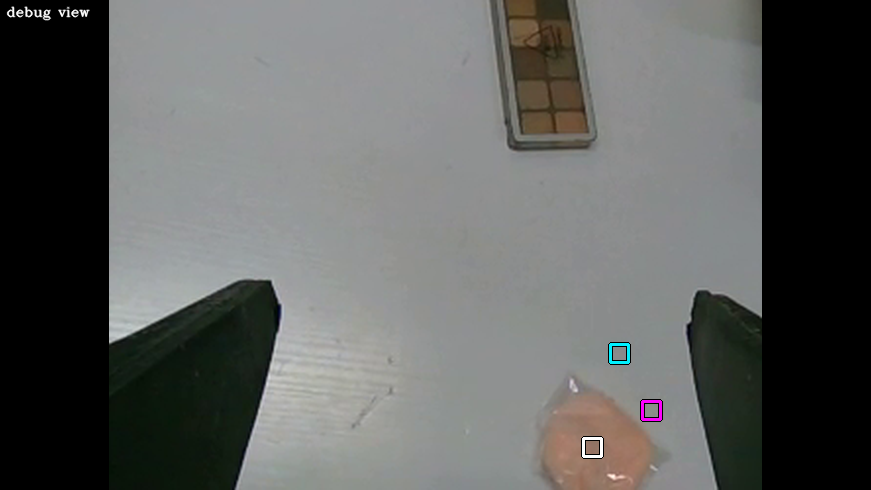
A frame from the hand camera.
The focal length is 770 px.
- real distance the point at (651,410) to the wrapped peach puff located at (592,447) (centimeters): 4.4
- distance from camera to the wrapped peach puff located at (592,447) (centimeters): 39.4
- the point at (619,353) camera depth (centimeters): 42.1
